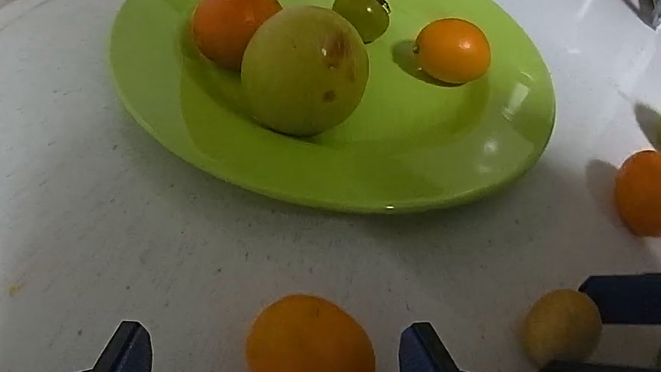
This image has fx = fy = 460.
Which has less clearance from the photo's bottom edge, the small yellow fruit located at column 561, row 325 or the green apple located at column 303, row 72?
the small yellow fruit
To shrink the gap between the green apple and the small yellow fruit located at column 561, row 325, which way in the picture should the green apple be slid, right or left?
right
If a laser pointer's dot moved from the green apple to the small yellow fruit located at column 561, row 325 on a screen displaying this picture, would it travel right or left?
right
